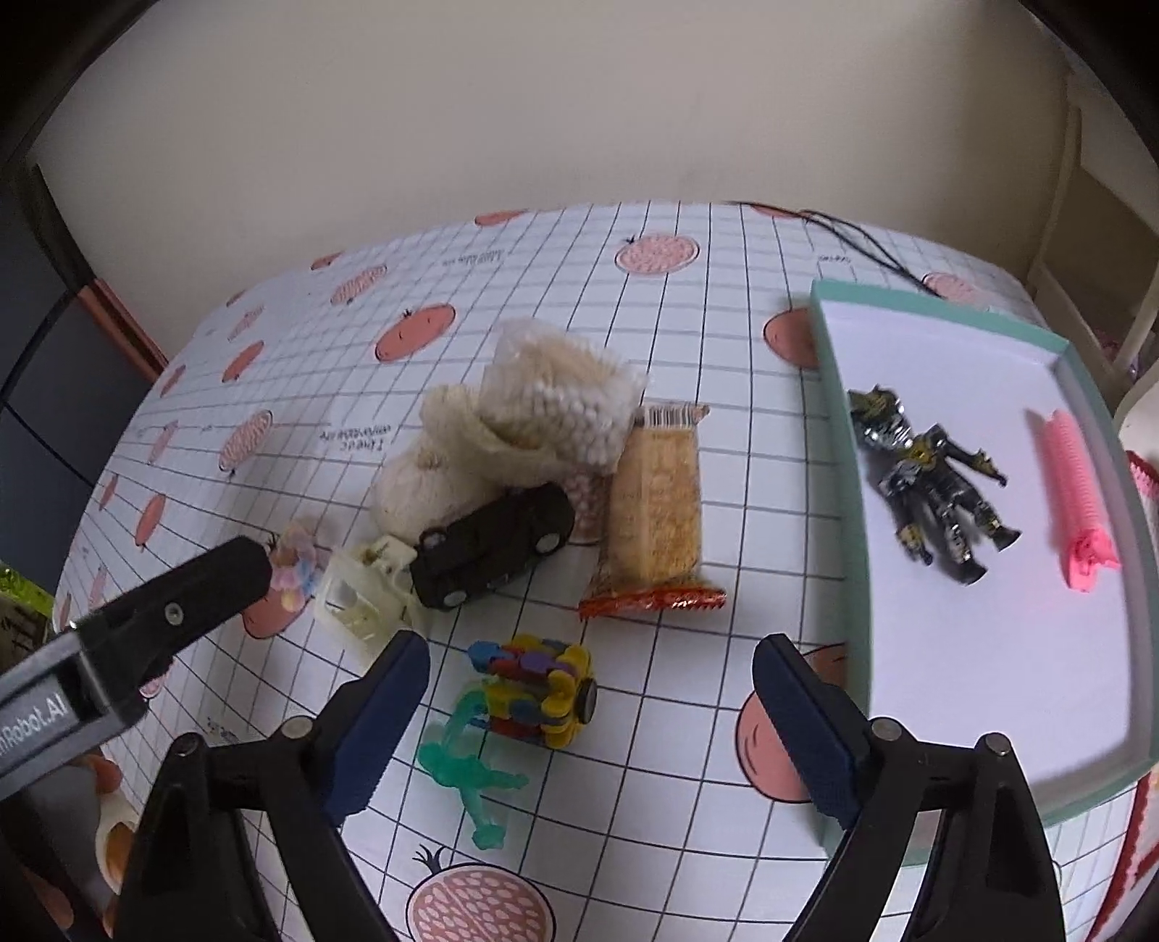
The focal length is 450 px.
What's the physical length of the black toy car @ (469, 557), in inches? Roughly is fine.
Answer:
About 3 inches.
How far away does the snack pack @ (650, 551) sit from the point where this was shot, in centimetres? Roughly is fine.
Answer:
About 16 centimetres.
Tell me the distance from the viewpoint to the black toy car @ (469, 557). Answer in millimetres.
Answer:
About 174 millimetres.
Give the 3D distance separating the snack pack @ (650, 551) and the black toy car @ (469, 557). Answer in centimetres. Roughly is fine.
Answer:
About 7 centimetres.
